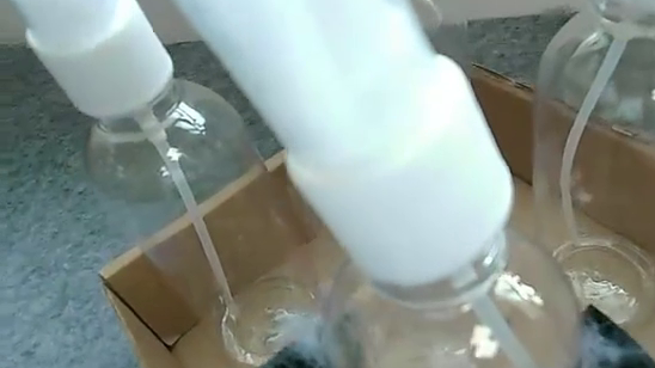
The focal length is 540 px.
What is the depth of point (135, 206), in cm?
13.5
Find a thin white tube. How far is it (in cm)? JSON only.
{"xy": [614, 51], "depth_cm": 11.2}
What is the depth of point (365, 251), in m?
0.069
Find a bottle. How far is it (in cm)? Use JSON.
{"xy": [169, 146], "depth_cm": 12.9}
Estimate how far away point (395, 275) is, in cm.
7.0
